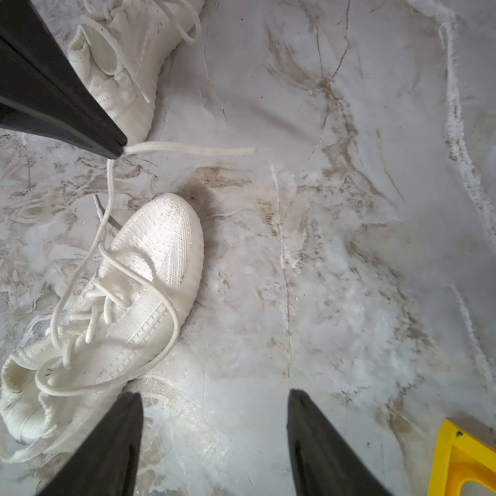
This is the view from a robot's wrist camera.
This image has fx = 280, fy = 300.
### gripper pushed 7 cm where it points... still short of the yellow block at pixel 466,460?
no

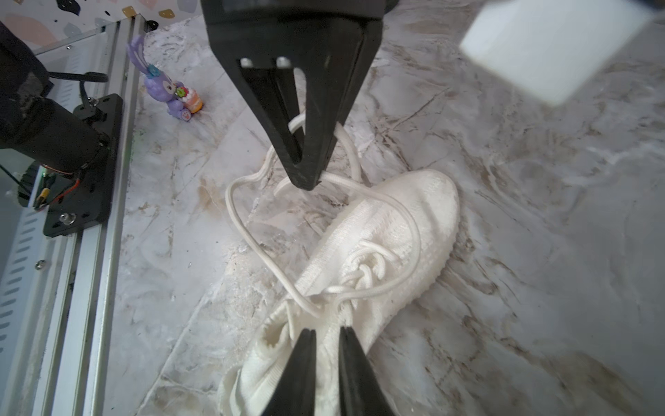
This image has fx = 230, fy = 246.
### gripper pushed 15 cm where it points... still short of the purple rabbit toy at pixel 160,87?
yes

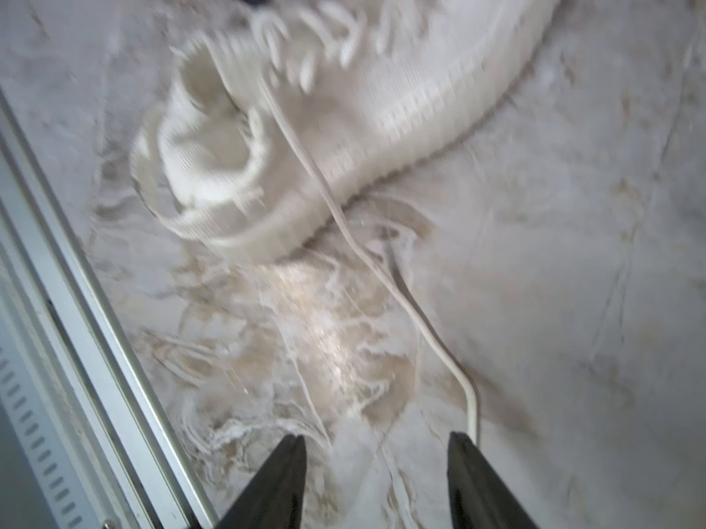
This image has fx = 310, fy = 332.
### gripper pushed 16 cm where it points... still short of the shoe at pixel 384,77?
no

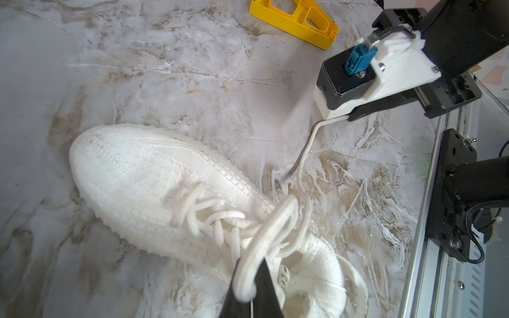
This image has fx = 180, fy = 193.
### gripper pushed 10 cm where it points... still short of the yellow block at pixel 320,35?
yes

